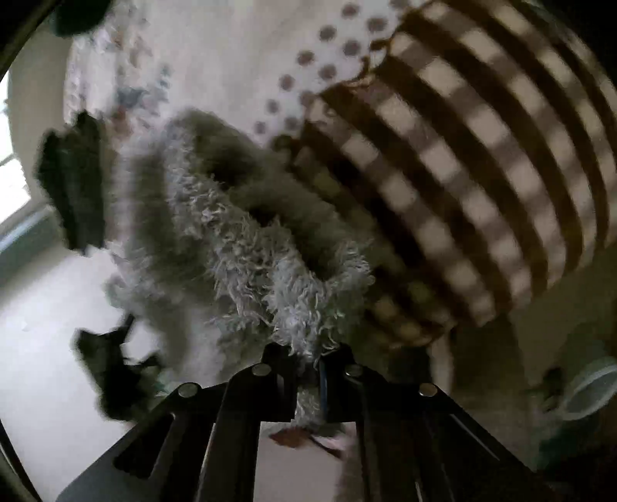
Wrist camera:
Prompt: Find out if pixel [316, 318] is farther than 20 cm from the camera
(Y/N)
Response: N

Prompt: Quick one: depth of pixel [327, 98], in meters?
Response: 0.116 m or so.

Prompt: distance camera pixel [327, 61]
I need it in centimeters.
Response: Estimated at 10.3 cm.

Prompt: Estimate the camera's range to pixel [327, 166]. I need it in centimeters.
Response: About 14.2 cm from the camera.

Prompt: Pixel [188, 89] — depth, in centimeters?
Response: That's 15.1 cm.

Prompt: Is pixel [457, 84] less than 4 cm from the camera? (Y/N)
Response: N

